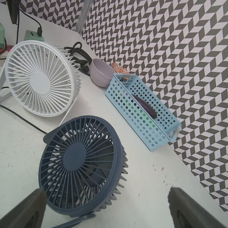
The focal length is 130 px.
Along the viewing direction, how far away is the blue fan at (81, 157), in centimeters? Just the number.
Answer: 16.6
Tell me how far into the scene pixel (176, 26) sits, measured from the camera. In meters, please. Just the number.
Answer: 0.525
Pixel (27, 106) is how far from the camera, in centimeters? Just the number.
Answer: 23.4
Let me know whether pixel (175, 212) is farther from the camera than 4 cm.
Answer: yes
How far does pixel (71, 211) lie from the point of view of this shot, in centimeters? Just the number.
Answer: 13.2
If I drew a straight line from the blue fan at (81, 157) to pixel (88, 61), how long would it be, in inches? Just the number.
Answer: 18.3
